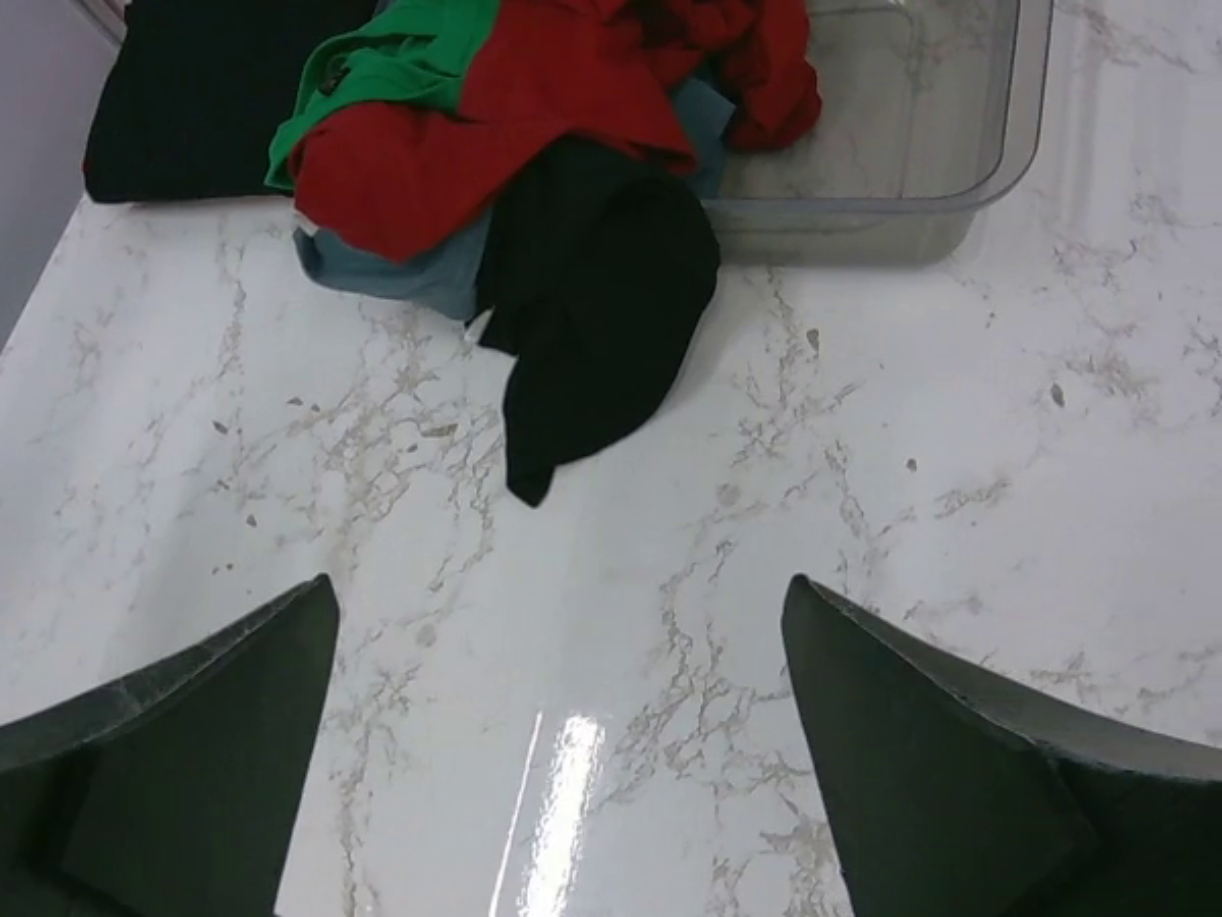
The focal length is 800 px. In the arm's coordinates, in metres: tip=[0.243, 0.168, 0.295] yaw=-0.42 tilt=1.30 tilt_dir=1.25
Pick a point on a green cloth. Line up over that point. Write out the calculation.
Green cloth: at (414, 51)
Where the gripper would land: (745, 749)
Offset right in the image ≈ -0.129 m
Offset up in the image ≈ 0.365 m
Image right, in the arm's axes = (cos(yaw), sin(yaw)) = (cos(-0.42), sin(-0.42)) = (0.913, -0.408)
Image up, in the arm's axes = (-sin(yaw), cos(yaw)) = (0.408, 0.913)
Move = offset right × image right + offset up × image up = -0.129 × (0.913, -0.408) + 0.365 × (0.408, 0.913) = (0.031, 0.386) m
New position = tip + move = (0.243, 0.168) + (0.031, 0.386) = (0.274, 0.554) m
Distance to move = √(0.031² + 0.386²) = 0.387 m
Lined up before the move (within 0.02 m)? 0.387 ≥ 0.02, so no
